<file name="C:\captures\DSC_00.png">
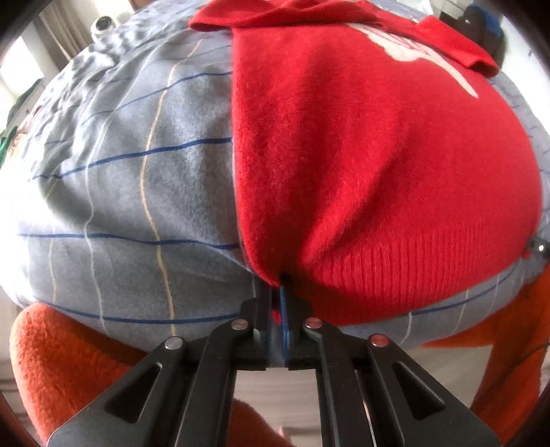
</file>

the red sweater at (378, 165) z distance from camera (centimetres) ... 8
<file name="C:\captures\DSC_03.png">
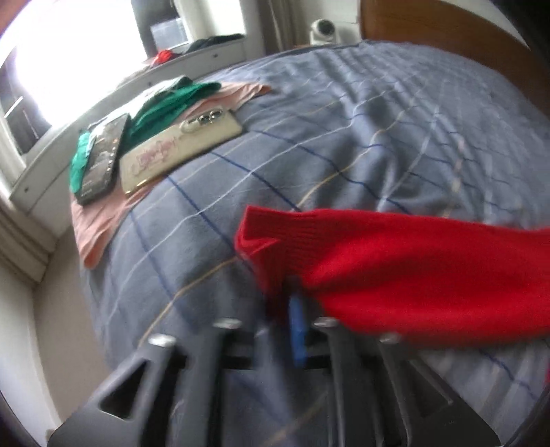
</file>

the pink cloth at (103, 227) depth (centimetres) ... 16
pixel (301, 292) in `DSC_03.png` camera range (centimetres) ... 10
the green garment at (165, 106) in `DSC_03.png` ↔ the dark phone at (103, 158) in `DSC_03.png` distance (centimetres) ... 11
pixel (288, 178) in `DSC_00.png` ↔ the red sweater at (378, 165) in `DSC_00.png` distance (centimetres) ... 4
